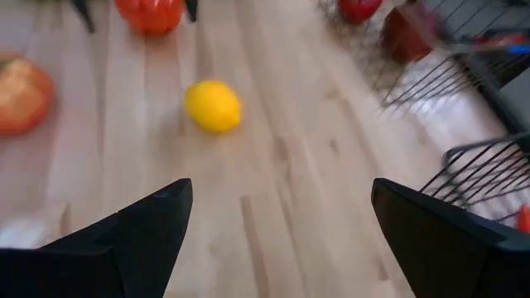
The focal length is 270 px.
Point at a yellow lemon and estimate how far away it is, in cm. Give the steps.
Location: (210, 98)
Opposite edges: (185, 106), (239, 106)
Span in pixels = 239 - 185 = 54 px
Real span: about 5.9 cm
Distance = focal length * real span / span in pixels = 270 * 5.9 / 54 = 29.5 cm
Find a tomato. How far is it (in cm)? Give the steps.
Location: (26, 84)
Opposite edges: (27, 60), (27, 130)
Span in pixels = 130 - 60 = 70 px
Real span: about 6.7 cm
Distance = focal length * real span / span in pixels = 270 * 6.7 / 70 = 25.8 cm
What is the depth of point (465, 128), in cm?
38.9
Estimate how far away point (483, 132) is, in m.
0.391
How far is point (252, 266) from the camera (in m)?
0.252
